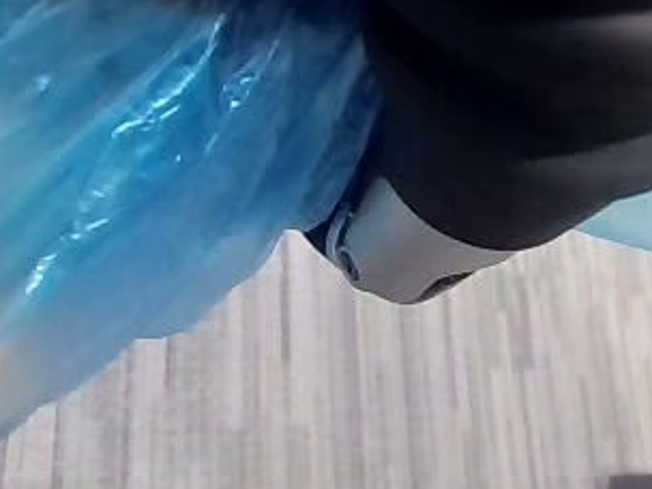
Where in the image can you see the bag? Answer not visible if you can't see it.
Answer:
(x=1, y=211)
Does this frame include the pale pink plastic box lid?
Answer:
No.
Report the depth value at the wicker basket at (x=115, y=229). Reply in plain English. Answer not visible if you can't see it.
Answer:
not visible
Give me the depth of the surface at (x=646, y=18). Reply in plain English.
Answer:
About 57 mm from the camera.
